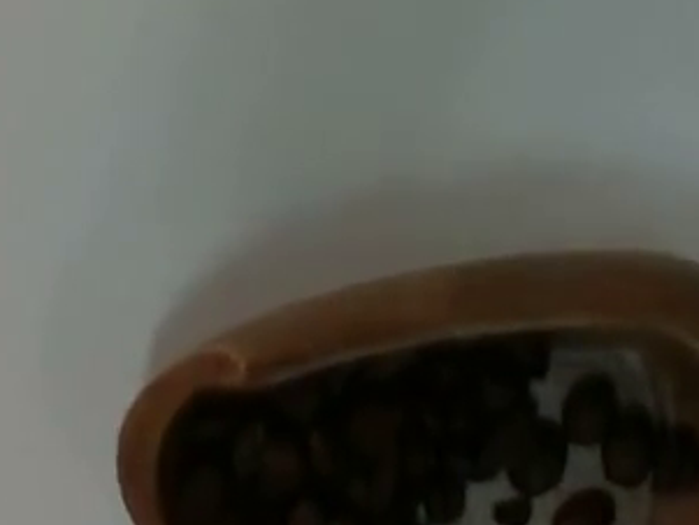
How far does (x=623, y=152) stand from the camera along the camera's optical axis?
0.699ft

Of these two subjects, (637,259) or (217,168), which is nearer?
(637,259)

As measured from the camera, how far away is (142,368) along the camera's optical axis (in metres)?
0.225

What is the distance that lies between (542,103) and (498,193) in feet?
0.050

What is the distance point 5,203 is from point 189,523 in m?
0.058

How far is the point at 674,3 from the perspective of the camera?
0.210m

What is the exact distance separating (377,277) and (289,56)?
0.036 metres

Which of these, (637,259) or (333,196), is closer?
(637,259)

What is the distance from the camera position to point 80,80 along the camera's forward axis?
0.724 feet

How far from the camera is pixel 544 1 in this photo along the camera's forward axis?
21.2cm

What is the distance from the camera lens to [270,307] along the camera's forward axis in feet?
0.727

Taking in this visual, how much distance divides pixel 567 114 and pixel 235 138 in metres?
0.051

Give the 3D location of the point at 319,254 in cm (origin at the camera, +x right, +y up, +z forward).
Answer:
(-0.5, 0.1, 22.0)

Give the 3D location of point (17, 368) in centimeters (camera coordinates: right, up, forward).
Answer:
(-5.2, -1.7, 22.7)

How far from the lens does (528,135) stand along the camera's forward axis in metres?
0.214

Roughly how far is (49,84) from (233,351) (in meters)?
0.053

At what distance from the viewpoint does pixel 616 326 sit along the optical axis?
0.192 m

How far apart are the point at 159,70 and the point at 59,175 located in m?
0.022

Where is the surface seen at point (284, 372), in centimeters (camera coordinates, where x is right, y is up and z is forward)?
(-0.9, -1.5, 19.8)

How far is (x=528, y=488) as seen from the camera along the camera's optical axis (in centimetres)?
21.3
